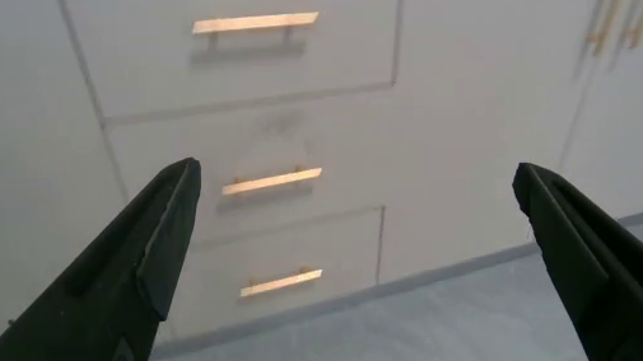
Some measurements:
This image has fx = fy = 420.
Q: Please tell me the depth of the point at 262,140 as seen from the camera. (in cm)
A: 61.0
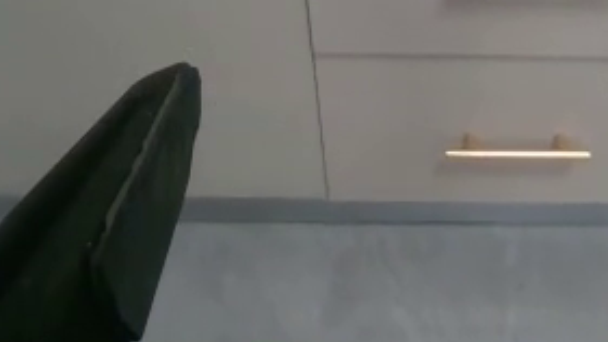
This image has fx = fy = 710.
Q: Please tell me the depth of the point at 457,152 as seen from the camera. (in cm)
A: 73.3
